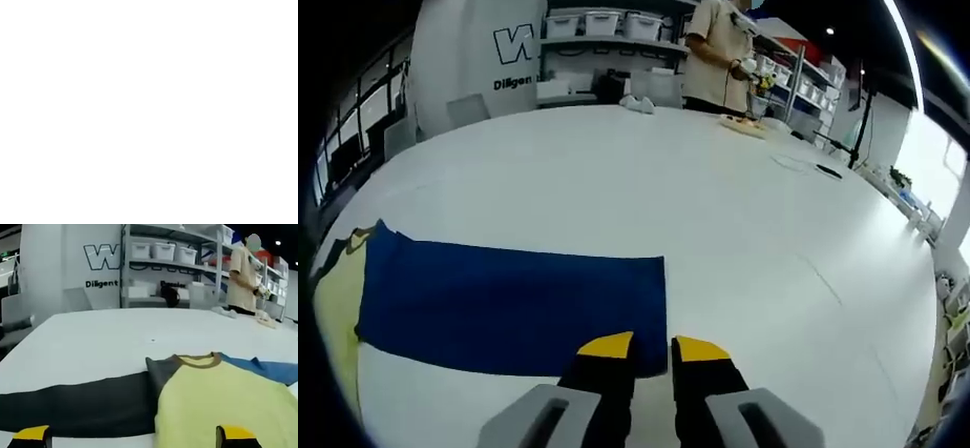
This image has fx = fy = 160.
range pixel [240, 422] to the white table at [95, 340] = 0.43 m
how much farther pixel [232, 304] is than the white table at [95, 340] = 0.91 m
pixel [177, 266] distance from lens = 2.71 m
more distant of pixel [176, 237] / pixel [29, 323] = pixel [176, 237]
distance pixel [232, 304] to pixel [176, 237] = 1.68 m
